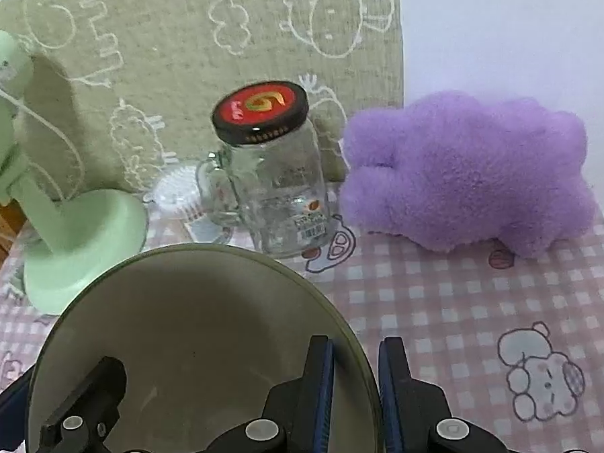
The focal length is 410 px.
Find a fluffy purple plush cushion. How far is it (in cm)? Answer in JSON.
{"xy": [464, 175], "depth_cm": 31.1}
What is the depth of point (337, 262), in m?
0.363
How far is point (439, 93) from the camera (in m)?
0.339
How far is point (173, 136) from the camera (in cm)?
40.3
